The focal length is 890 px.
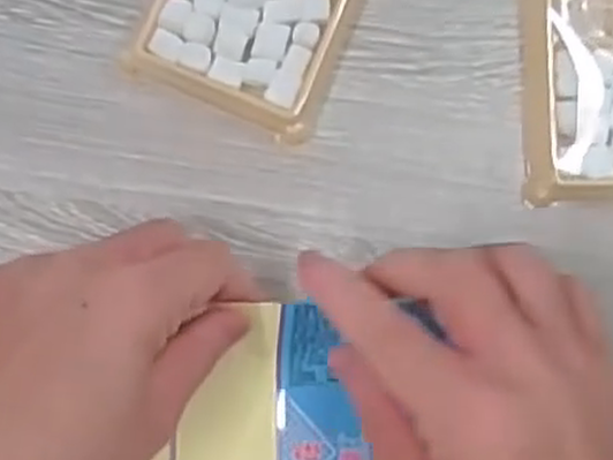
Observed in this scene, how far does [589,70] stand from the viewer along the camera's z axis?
1.169ft

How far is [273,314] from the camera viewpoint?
333 millimetres

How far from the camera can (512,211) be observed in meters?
0.355

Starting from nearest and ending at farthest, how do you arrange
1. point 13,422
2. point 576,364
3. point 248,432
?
point 13,422 < point 576,364 < point 248,432

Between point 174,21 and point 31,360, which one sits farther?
point 174,21

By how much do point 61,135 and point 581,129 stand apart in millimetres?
204

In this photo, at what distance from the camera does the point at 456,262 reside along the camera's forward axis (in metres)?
0.293

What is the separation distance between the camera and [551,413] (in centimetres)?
27.2

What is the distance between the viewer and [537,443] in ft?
0.877

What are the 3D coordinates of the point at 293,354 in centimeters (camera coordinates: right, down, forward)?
(-0.5, 4.6, 33.9)

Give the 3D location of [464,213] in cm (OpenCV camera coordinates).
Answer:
(6.2, -0.7, 35.3)

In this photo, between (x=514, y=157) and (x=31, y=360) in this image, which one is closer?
(x=31, y=360)

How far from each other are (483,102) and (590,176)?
0.050 m

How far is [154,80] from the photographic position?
340 millimetres

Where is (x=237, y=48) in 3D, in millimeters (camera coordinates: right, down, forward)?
(-27, -70, 342)

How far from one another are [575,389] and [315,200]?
0.120 meters

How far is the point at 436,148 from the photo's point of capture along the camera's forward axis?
0.357 m

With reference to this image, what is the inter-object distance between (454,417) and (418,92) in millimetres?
141

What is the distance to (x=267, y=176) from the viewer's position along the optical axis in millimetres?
350

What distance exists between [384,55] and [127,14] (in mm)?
105

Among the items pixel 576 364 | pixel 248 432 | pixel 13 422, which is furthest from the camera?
pixel 248 432

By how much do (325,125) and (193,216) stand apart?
0.064m

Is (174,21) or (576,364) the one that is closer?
(576,364)
